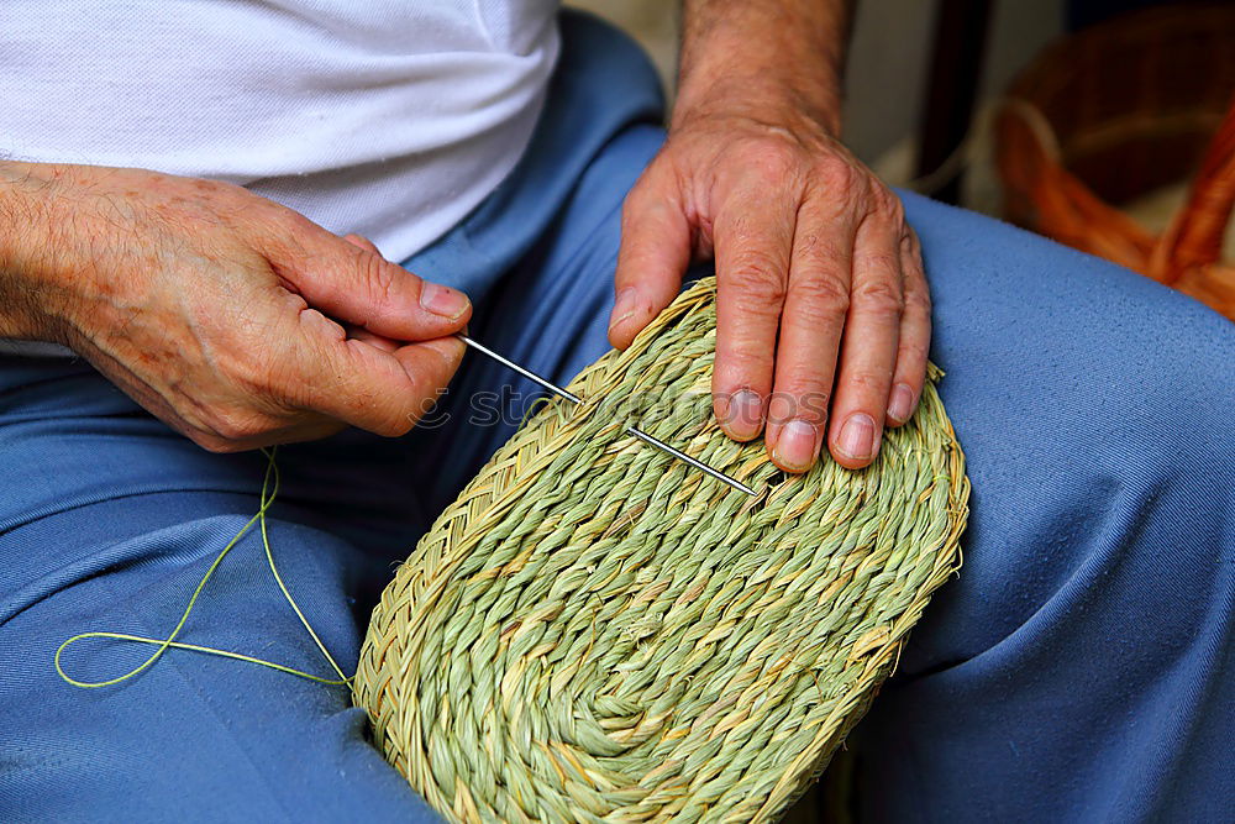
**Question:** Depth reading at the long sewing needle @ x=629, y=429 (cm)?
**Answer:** 53.2 cm

